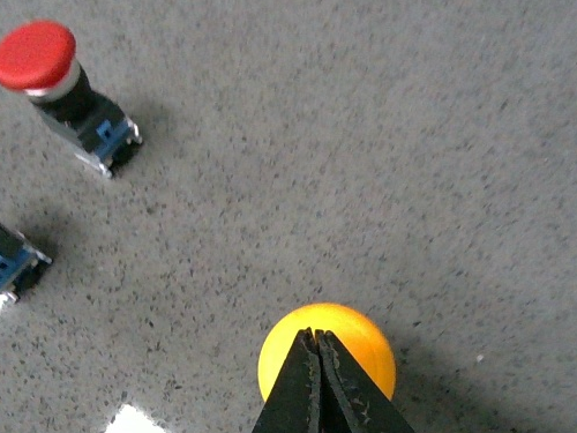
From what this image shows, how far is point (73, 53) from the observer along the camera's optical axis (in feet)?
0.663

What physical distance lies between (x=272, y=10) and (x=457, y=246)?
190 mm

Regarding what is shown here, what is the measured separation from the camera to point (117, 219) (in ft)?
0.804

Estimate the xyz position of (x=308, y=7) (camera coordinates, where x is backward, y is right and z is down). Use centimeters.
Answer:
(-30.0, 1.2, -13.3)

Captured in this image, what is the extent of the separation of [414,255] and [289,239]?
61mm

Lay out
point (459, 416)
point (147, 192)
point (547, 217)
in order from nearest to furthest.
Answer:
1. point (459, 416)
2. point (547, 217)
3. point (147, 192)

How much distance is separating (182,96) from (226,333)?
14.7cm

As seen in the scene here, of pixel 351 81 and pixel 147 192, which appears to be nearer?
pixel 147 192

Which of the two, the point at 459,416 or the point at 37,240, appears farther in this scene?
the point at 37,240

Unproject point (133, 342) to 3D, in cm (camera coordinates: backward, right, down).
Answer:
(-21.5, -7.5, 6.1)

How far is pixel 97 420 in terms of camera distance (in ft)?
0.658

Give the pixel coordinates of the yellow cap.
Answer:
[353,345]

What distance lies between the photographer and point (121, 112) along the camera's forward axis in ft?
0.788

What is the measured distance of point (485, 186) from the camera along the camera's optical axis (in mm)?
235

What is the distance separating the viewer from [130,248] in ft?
0.778

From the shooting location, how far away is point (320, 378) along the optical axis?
0.080 metres

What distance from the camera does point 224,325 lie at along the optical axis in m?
0.216

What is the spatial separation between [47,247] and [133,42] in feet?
0.486
